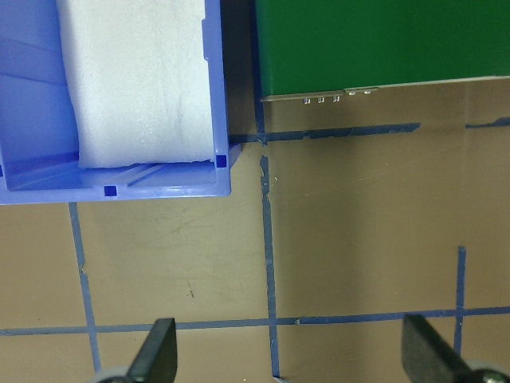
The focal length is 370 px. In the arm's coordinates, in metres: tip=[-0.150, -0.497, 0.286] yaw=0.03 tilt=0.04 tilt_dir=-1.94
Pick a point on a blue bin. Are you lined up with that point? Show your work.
Blue bin: pixel (40, 171)
Going straight down, the gripper lands at: (272, 204)
Error right in the image ≈ -0.223 m
Error up in the image ≈ 0.055 m
Image right, in the arm's axes = (cos(yaw), sin(yaw)) = (cos(0.03), sin(0.03)) = (1.000, 0.030)
Image up, in the arm's axes = (-sin(yaw), cos(yaw)) = (-0.030, 1.000)
Move = error right * image right + error up * image up = -0.223 * (1.000, 0.030) + 0.055 * (-0.030, 1.000) = (-0.225, 0.048) m
Goal = tip + move = (-0.150, -0.497) + (-0.225, 0.048) = (-0.375, -0.449) m
Length of the move = sqrt((-0.225)^2 + 0.048^2) = 0.230 m
Lined up (within 0.02 m)? 0.230 >= 0.02, so no
